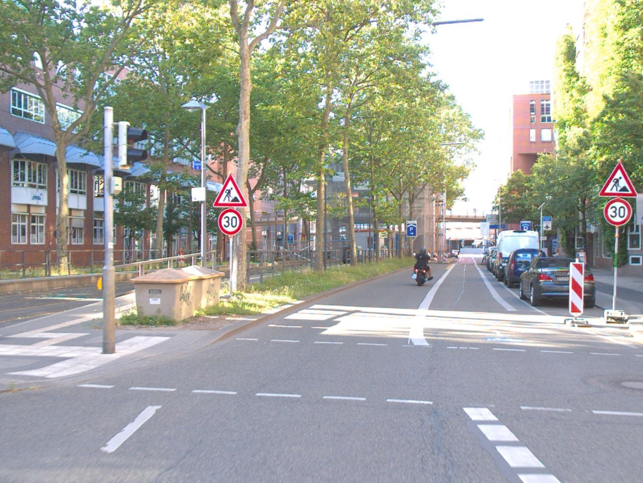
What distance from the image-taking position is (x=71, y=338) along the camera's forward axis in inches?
452

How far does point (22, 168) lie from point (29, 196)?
1962 millimetres

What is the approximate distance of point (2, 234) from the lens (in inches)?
1967

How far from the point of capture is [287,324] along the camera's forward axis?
46.2ft

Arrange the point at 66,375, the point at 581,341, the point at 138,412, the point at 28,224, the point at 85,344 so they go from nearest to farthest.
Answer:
the point at 138,412, the point at 66,375, the point at 85,344, the point at 581,341, the point at 28,224

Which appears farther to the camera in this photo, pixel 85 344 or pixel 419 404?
pixel 85 344

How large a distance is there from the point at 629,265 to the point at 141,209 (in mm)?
37878

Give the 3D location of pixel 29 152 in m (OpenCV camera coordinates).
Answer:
(-20.56, -5.95, 50.96)

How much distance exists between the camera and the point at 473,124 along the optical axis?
62.0m

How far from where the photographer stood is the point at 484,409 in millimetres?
6817

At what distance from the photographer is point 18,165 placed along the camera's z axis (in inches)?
2020

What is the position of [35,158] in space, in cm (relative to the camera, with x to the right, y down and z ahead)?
(-2111, -585, 5347)

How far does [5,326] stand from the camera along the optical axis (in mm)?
13952

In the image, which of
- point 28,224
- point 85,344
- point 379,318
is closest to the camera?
point 85,344

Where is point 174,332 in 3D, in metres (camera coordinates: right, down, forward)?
(-2.48, 1.46, 12.06)

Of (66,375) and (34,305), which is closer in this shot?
(66,375)

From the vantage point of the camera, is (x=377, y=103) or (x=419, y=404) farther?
(x=377, y=103)

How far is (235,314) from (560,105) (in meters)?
52.1

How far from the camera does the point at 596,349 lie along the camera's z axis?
11079 millimetres

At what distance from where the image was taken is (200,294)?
1464 centimetres

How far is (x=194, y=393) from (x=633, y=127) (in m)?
22.6

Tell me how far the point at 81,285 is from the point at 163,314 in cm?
1648

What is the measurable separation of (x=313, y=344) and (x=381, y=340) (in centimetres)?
119
